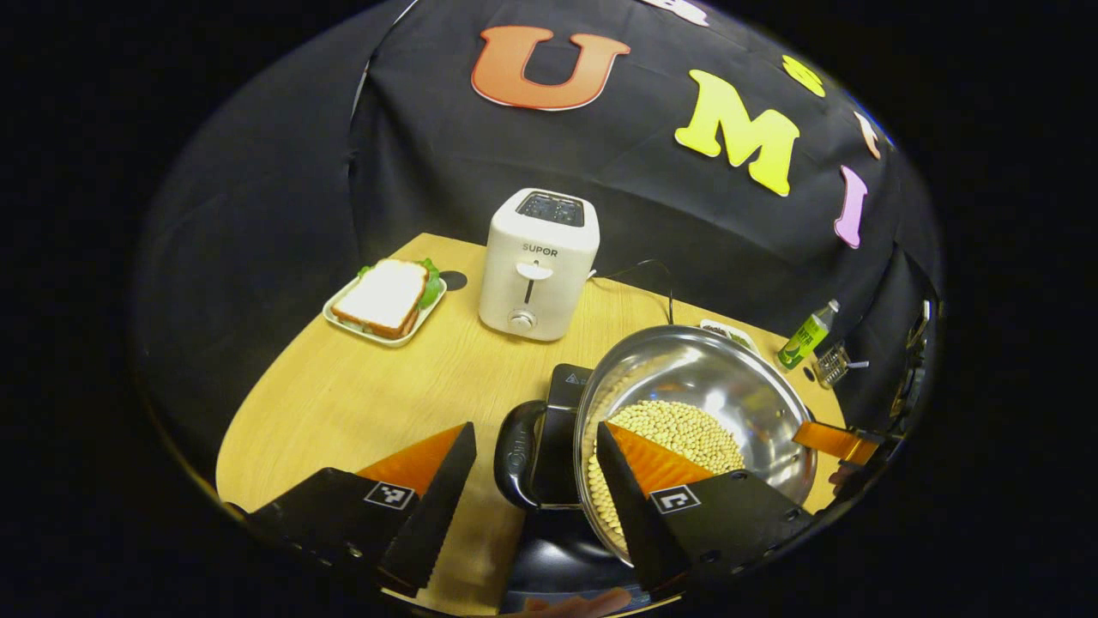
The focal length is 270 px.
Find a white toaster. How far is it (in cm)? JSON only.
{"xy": [543, 233], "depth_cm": 24.6}
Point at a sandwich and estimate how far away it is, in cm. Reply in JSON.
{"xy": [375, 307], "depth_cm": 26.3}
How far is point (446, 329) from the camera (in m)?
0.309
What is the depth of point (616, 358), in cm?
19.3
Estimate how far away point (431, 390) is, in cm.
24.1
